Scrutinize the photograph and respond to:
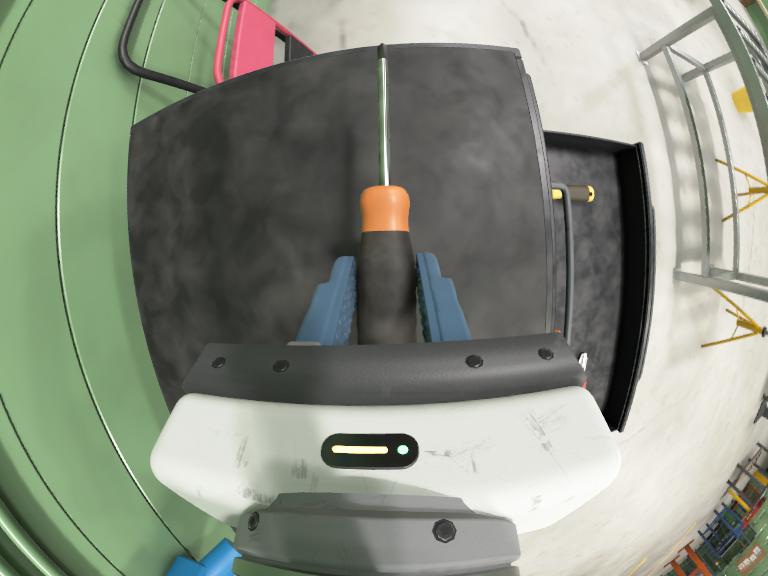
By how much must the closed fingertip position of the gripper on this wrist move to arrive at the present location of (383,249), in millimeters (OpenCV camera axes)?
(-1, -9, -22)

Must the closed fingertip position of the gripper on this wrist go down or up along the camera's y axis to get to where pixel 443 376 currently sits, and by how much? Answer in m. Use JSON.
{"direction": "down", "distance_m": 0.031}

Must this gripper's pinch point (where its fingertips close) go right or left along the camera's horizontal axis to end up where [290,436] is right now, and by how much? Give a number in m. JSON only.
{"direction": "left", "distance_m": 0.021}

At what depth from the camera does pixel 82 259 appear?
312mm

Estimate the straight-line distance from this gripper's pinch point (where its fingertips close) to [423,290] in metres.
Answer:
0.04

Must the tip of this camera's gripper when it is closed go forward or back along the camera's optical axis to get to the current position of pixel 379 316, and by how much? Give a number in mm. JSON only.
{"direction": "back", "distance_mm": 19}

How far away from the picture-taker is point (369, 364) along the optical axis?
72 millimetres

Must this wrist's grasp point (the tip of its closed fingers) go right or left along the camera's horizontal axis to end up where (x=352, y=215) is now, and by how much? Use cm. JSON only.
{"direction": "left", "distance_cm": 2.8}

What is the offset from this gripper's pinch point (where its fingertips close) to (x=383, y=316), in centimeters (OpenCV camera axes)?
(-0.1, 2.4, -2.0)

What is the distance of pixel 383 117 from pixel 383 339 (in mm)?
121

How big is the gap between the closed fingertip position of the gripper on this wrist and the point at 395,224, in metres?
0.03

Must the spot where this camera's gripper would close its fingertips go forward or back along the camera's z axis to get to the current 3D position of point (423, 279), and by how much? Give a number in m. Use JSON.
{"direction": "back", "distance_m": 0.031}

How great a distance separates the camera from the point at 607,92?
0.96 meters

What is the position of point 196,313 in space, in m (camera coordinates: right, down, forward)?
(-0.201, 0.027, 0.266)

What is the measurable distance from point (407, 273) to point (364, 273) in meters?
0.02

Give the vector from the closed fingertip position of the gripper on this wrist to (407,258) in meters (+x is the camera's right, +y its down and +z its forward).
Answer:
(0.011, -0.005, -0.019)

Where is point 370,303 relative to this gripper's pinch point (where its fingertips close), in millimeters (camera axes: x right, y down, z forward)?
(-8, 18, -19)

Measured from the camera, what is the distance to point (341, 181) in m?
0.24

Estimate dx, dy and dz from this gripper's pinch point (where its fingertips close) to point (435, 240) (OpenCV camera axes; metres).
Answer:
(0.043, -0.030, 0.080)

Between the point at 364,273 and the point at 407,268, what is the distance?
22 millimetres
